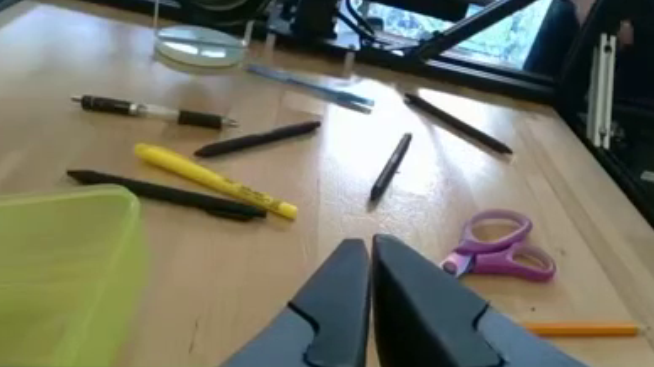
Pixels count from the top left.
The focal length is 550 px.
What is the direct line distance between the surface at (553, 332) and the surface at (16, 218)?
~337 mm
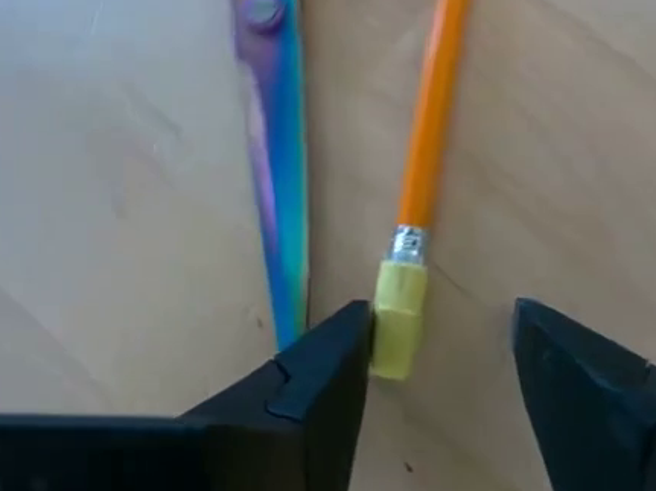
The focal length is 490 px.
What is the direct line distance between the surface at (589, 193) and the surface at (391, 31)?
~63 mm
